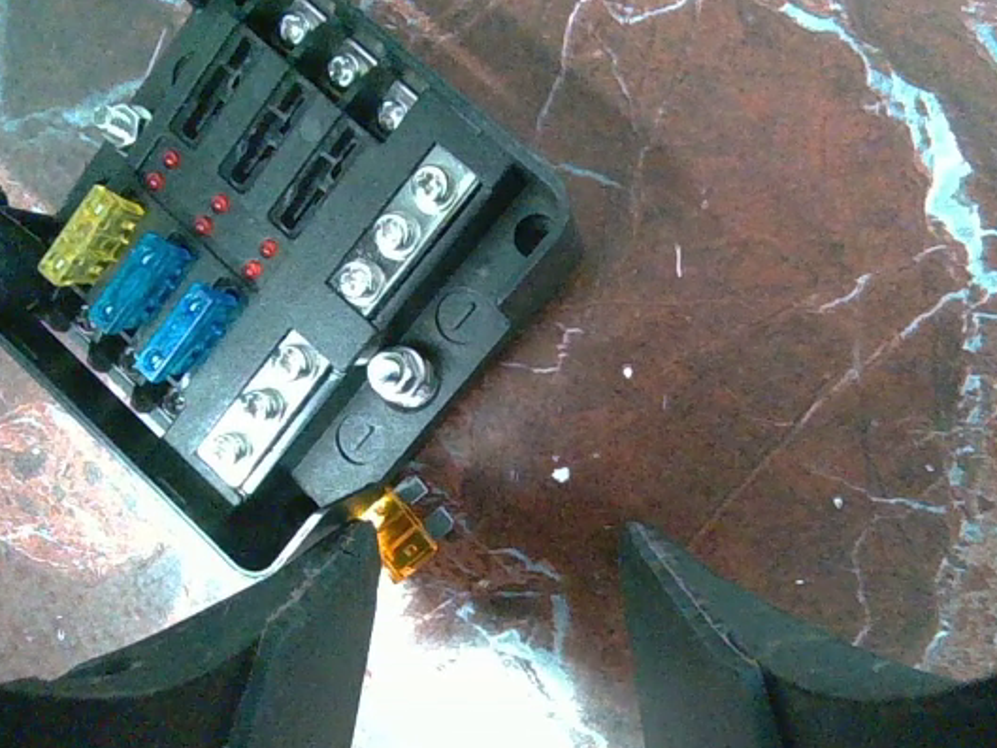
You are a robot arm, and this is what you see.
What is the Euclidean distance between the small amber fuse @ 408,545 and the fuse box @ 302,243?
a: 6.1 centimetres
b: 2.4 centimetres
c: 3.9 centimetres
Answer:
a
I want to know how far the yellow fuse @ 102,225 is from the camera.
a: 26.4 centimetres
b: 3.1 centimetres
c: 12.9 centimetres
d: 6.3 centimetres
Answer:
c
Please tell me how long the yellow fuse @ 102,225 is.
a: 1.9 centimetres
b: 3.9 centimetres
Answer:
a
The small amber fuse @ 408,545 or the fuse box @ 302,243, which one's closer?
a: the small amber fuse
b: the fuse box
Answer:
b
